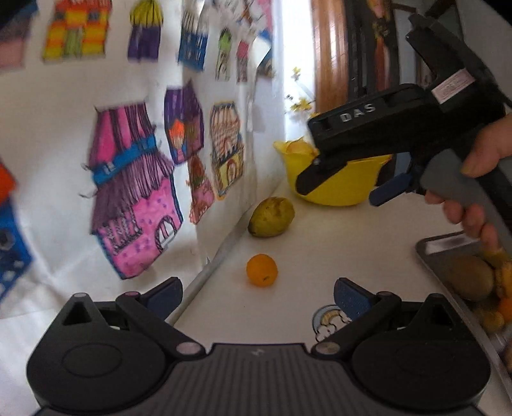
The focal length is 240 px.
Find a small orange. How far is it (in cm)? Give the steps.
Pixel: (262, 268)
Endpoints: (256, 254), (267, 286)
Apparent size = √((267 − 256)² + (286 − 254)²) = 34 px
Actual size ≈ 3.4 cm
Distance from the camera = focal length × actual size ÷ apparent size = 240 × 3.4 ÷ 34 = 24.0 cm
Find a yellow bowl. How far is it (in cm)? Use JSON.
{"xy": [351, 187], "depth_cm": 36.5}
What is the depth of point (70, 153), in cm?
9.0
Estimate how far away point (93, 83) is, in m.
0.088
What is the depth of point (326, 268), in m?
0.270
